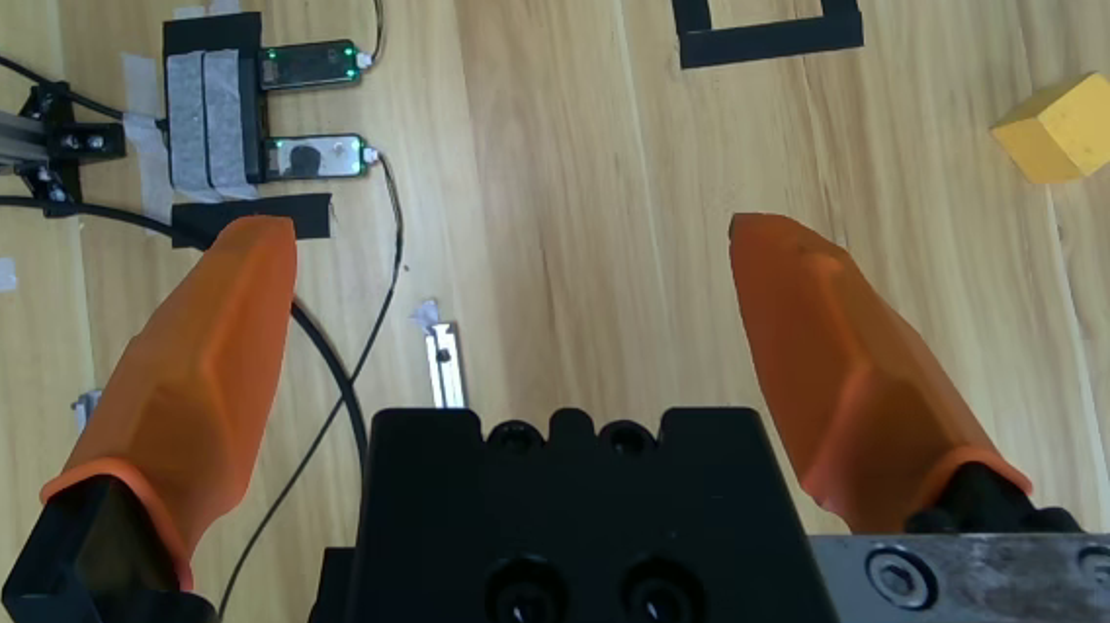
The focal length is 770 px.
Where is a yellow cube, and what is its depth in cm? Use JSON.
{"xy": [1056, 135], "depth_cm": 37.6}
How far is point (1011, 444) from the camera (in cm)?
40.6
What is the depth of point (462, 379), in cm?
41.5
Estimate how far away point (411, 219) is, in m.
0.421
